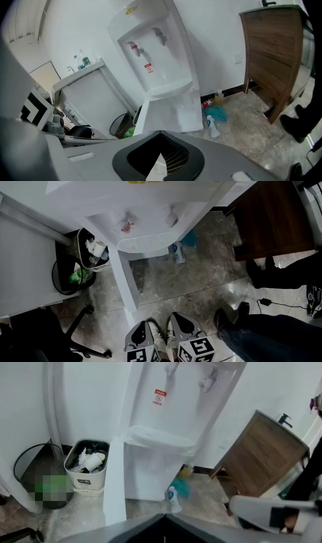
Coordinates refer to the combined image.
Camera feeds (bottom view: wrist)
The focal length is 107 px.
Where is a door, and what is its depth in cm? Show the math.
Pixel: (115, 485)
Endpoints: (104, 481), (124, 481)
Span in the image = 124 - 104 = 20 px
Real span ≈ 4.3 cm
Depth = focal length × real span / span in the image = 107 × 4.3 / 20 = 23.0 cm
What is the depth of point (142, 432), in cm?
31.7
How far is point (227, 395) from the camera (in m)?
0.265
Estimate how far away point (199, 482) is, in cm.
90.5
